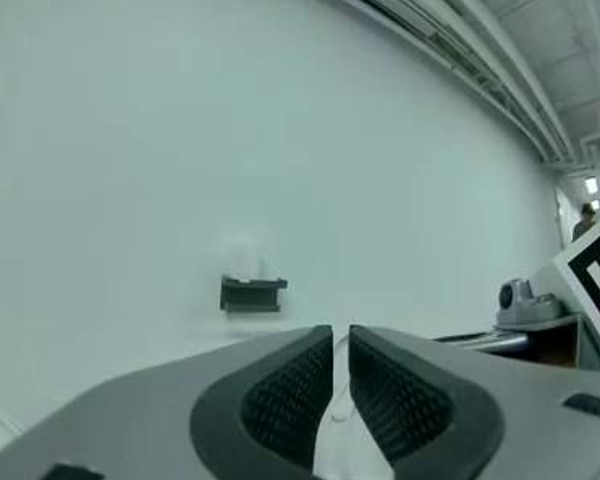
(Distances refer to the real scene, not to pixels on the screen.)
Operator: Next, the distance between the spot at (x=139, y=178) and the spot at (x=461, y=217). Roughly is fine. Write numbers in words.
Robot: one hundred fifty-five centimetres
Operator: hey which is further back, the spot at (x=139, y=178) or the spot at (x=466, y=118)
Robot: the spot at (x=466, y=118)
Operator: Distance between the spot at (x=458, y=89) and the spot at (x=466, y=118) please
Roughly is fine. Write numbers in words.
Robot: twenty-five centimetres
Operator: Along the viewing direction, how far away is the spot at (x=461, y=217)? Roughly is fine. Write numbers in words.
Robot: one hundred twenty-six centimetres
